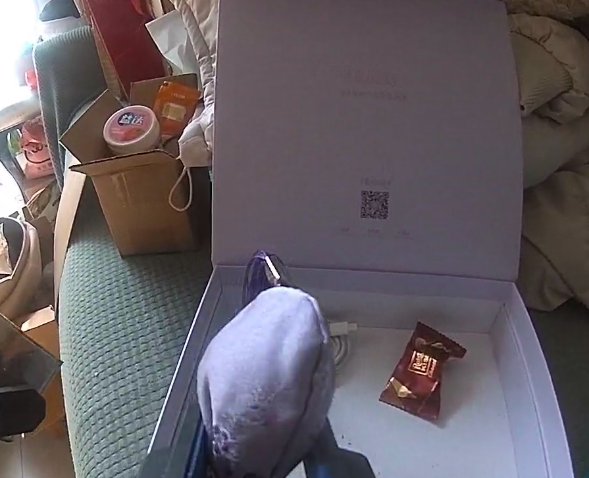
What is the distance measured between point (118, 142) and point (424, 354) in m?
0.322

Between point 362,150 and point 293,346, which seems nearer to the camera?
point 293,346

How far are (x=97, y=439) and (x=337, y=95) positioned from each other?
11.75 inches

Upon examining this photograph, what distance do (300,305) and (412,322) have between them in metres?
0.223

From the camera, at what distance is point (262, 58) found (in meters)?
0.277

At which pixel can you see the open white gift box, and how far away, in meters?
(546, 415), 0.192 meters

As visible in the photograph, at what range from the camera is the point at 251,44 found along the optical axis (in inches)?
10.92

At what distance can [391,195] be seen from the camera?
0.898 feet

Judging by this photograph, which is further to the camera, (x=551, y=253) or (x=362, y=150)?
(x=551, y=253)

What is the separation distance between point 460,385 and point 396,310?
0.244 ft

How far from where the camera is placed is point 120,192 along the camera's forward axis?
341mm

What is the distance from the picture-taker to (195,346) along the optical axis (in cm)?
24.3

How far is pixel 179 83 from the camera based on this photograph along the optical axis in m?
0.438

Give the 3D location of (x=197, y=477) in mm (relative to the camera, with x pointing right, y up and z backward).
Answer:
(-22, -56, -81)

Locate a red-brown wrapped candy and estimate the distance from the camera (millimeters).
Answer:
(421, 381), 254 millimeters

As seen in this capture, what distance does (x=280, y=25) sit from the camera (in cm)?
27.5

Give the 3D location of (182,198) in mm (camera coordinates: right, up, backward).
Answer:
(-95, 36, -340)

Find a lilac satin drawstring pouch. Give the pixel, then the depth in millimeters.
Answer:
(266, 374), 89 millimeters

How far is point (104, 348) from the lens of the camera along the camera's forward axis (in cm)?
29.9

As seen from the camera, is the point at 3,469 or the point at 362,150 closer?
the point at 362,150
